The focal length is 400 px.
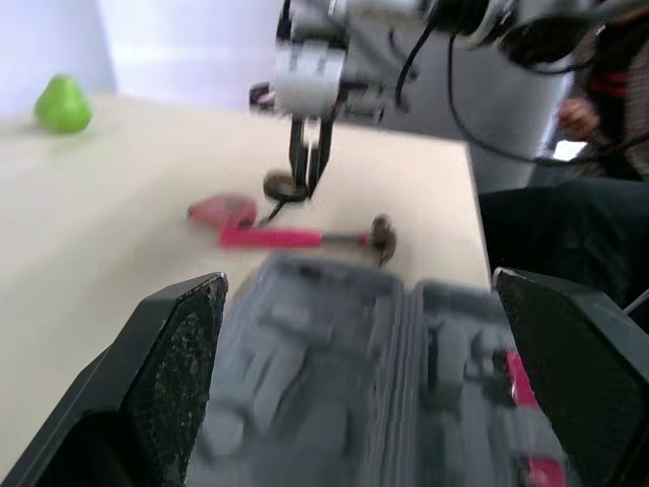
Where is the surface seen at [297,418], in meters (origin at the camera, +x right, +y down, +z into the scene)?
(-0.017, 0.097, 0.221)

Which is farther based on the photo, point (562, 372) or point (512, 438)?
point (512, 438)

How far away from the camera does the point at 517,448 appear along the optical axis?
20.7 cm

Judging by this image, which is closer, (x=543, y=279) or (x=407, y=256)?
(x=543, y=279)

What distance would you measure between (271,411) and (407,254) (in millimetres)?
212

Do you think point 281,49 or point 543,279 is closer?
point 543,279

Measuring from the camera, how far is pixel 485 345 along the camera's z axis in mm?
271

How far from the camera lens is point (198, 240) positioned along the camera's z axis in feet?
1.267

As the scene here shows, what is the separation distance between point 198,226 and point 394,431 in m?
0.283

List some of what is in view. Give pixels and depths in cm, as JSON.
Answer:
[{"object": "person", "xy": [608, 90], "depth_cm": 84.0}, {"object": "pink tape measure", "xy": [223, 211], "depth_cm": 42.3}]

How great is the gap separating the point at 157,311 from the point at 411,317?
0.799 ft

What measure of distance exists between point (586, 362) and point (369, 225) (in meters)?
0.362

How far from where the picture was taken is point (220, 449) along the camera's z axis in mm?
203

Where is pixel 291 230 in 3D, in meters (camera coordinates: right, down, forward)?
(-0.036, -0.012, 0.393)

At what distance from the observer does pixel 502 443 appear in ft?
0.688

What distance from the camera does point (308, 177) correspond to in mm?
400

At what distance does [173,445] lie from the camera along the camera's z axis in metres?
0.067

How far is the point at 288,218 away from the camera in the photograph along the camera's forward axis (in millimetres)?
428
